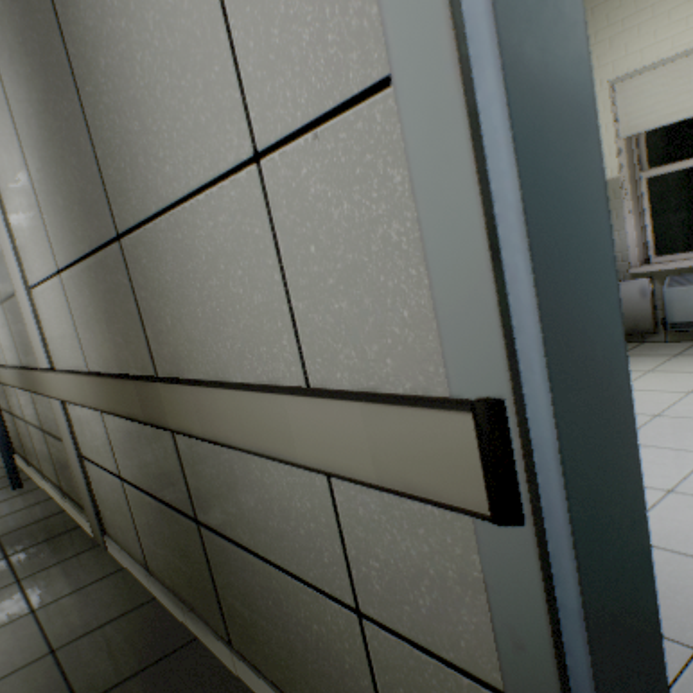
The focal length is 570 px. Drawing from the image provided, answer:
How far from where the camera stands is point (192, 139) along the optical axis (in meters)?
1.31

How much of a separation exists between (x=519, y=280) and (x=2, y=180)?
312 centimetres

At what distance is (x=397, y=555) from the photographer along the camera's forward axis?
1.10 m

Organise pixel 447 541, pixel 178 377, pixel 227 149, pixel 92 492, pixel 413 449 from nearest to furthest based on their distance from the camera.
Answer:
pixel 413 449, pixel 447 541, pixel 227 149, pixel 178 377, pixel 92 492

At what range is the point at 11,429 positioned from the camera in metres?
5.94

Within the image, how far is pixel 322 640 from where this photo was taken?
4.79 feet

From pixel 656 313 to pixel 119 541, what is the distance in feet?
16.6

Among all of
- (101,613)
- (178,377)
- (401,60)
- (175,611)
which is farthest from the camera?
(101,613)

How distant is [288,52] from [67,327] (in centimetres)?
220

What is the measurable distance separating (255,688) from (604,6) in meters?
5.96

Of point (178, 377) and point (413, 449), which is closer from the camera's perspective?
point (413, 449)

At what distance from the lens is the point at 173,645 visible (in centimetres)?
231

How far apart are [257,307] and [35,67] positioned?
150cm

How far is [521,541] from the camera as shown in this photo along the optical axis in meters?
0.80

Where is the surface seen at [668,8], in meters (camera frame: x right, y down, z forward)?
(2.63, -2.76, 4.92)

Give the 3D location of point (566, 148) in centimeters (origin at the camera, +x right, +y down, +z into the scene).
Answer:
(28, -25, 76)

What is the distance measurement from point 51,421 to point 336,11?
145 inches

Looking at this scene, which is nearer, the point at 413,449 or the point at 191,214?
the point at 413,449

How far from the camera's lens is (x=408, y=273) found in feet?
2.92

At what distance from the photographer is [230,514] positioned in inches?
68.1

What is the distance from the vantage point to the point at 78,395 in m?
2.73

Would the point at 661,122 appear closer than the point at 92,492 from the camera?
No

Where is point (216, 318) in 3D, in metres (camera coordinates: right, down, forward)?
(-0.33, -0.07, 1.45)
